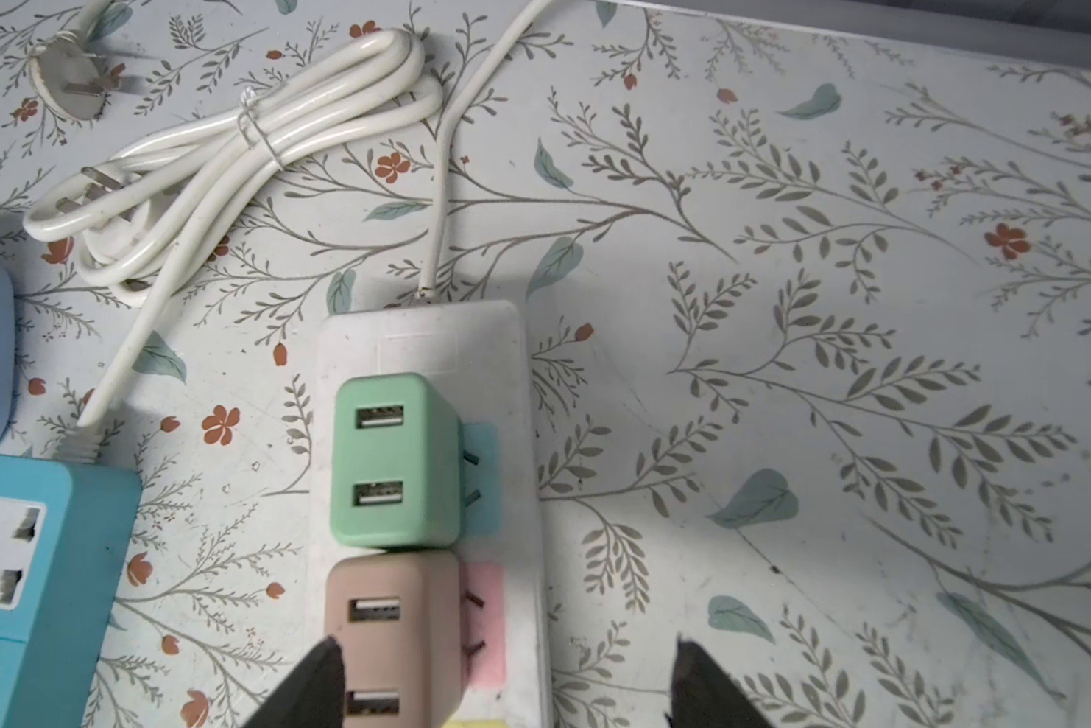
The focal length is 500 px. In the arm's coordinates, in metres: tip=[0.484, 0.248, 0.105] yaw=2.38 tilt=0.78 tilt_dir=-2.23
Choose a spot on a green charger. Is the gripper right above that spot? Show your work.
Green charger: at (394, 423)
Going straight down, the gripper lands at: (521, 624)
Gap right in the picture ≈ -0.029 m
Gap up in the picture ≈ 0.050 m
Picture right, in the arm's axes = (cos(yaw), sin(yaw)) = (cos(2.38), sin(2.38)) = (-0.724, 0.690)
Picture up, in the arm's axes = (-sin(yaw), cos(yaw)) = (-0.690, -0.724)
Move = gap right · picture right + gap up · picture up = -0.029 · (-0.724, 0.690) + 0.050 · (-0.690, -0.724) = (-0.014, -0.056) m
Target = tip + move = (0.484, 0.248) + (-0.014, -0.056) = (0.470, 0.192) m
Distance to move = √((-0.014)² + (-0.056)²) = 0.058 m
Lined up (within 0.02 m)? 0.058 ≥ 0.02, so no
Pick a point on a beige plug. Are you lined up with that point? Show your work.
Beige plug: at (394, 595)
Going straight down, the gripper lands at: (521, 624)
Gap right in the picture ≈ -0.027 m
Gap up in the picture ≈ 0.012 m
Picture right, in the arm's axes = (cos(yaw), sin(yaw)) = (cos(2.38), sin(2.38)) = (-0.724, 0.690)
Picture up, in the arm's axes = (-sin(yaw), cos(yaw)) = (-0.690, -0.724)
Move = gap right · picture right + gap up · picture up = -0.027 · (-0.724, 0.690) + 0.012 · (-0.690, -0.724) = (0.011, -0.027) m
Target = tip + move = (0.484, 0.248) + (0.011, -0.027) = (0.495, 0.221) m
Distance to move = √(0.011² + (-0.027)²) = 0.029 m
Lined up (within 0.02 m)? 0.029 ≥ 0.02, so no
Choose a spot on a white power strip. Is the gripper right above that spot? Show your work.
White power strip: at (457, 343)
Going straight down, the gripper lands at: (521, 624)
Gap right in the picture ≈ -0.022 m
Gap up in the picture ≈ 0.087 m
Picture right, in the arm's axes = (cos(yaw), sin(yaw)) = (cos(2.38), sin(2.38)) = (-0.724, 0.690)
Picture up, in the arm's axes = (-sin(yaw), cos(yaw)) = (-0.690, -0.724)
Move = gap right · picture right + gap up · picture up = -0.022 · (-0.724, 0.690) + 0.087 · (-0.690, -0.724) = (-0.044, -0.078) m
Target = tip + move = (0.484, 0.248) + (-0.044, -0.078) = (0.440, 0.170) m
Distance to move = √((-0.044)² + (-0.078)²) = 0.090 m
Lined up (within 0.02 m)? 0.090 ≥ 0.02, so no
